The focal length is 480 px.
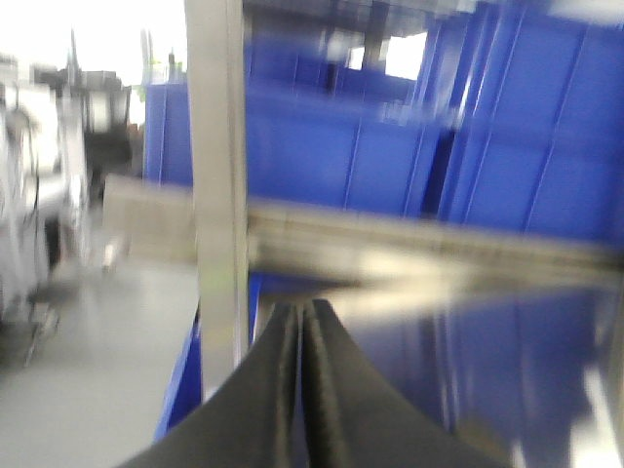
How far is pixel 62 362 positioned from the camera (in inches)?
76.48

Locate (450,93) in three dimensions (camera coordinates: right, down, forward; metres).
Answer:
(0.242, -0.192, 0.768)

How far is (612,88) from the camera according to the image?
0.696 meters

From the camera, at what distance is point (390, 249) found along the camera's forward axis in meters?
0.652

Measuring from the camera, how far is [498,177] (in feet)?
2.381

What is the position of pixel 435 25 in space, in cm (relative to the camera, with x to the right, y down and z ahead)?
(22.8, -31.5, 80.8)

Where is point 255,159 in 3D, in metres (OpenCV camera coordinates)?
(-0.066, -0.082, 0.731)

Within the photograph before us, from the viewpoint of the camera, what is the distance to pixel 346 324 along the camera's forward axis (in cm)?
52.8

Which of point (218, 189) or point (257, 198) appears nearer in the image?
point (218, 189)

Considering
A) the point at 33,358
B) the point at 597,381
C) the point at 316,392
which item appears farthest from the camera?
the point at 33,358

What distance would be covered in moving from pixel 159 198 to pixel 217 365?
9.41 inches

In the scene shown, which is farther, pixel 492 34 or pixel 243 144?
pixel 492 34

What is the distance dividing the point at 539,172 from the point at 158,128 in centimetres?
57.4

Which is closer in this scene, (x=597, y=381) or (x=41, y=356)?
(x=597, y=381)

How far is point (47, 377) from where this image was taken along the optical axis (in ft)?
6.018

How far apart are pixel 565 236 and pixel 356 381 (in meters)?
0.787

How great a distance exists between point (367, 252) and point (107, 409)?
4.599 ft

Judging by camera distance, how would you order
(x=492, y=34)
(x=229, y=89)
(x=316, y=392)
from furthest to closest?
(x=492, y=34)
(x=229, y=89)
(x=316, y=392)

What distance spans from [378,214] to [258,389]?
2.315 ft

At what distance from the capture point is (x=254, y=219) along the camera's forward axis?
671 mm

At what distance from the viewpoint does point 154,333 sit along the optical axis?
2.165m

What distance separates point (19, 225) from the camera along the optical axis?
2.142 meters

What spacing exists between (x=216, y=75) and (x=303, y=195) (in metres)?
0.255
